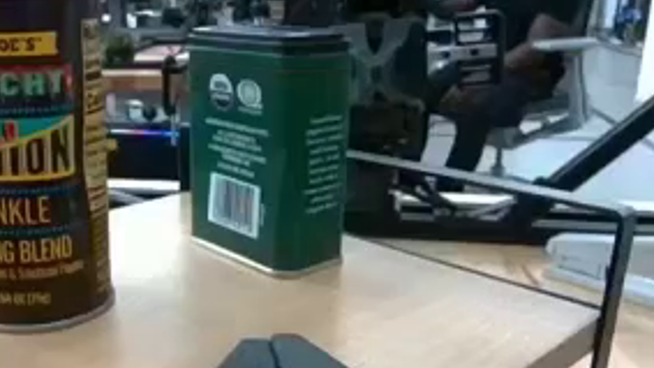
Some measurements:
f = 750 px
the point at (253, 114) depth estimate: 10 inches
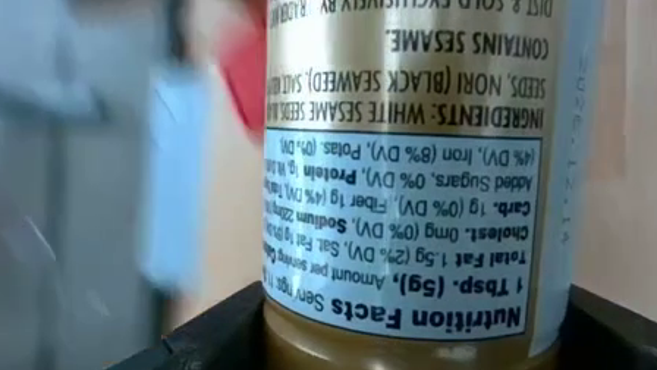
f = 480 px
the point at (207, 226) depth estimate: 17 inches
